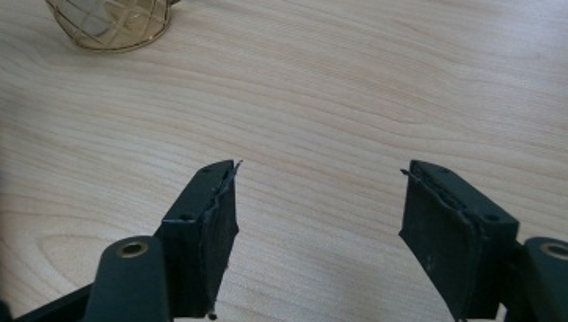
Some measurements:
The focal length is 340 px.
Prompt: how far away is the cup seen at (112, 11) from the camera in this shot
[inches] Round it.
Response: 8

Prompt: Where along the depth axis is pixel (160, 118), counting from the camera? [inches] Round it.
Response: 7

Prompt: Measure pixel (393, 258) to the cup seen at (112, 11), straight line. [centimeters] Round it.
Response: 21

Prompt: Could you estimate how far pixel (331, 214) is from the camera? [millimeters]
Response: 152

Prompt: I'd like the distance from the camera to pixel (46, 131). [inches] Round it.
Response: 7

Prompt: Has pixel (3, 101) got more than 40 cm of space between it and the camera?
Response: No

